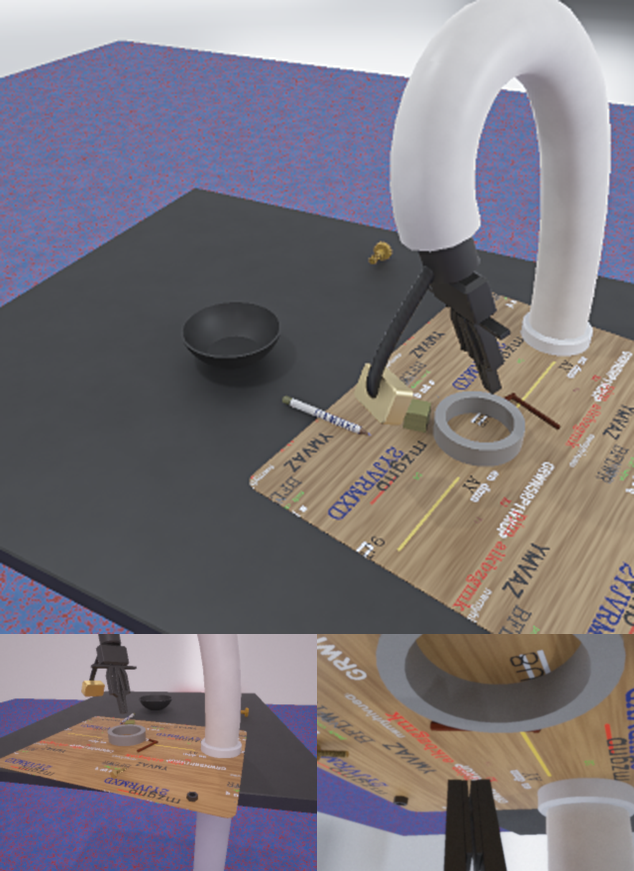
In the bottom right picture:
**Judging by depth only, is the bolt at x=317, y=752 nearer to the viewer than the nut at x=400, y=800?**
Yes.

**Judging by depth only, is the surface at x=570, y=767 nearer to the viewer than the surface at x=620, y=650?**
No.

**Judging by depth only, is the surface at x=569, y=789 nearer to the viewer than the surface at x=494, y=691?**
No.

